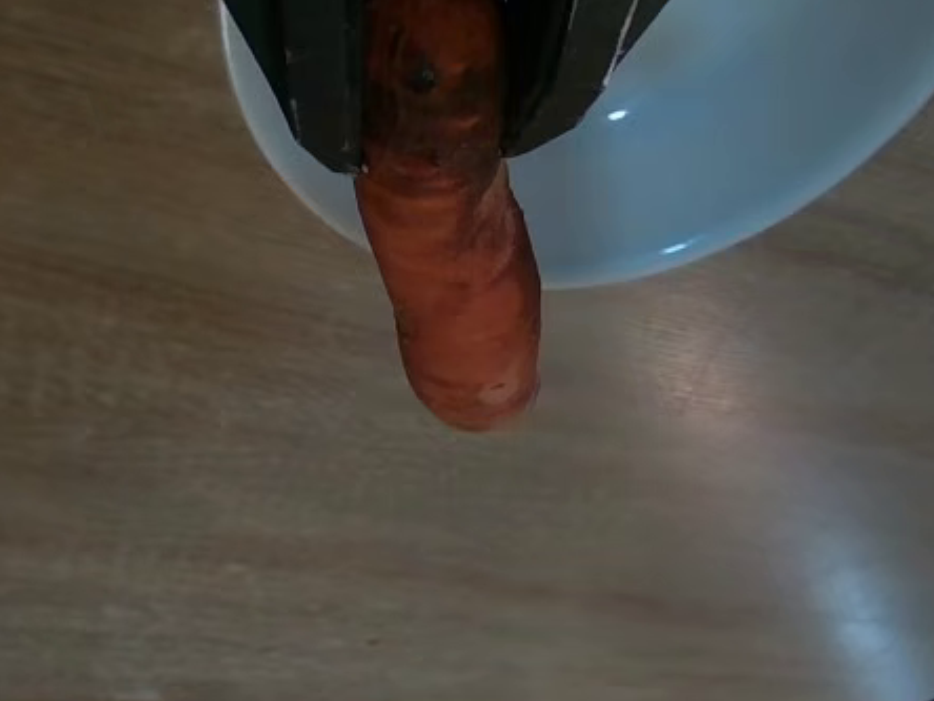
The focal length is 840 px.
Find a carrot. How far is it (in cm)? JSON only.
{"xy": [442, 215], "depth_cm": 11.0}
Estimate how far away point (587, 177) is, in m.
0.23
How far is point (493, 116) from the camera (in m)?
0.10
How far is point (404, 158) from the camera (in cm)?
10.0
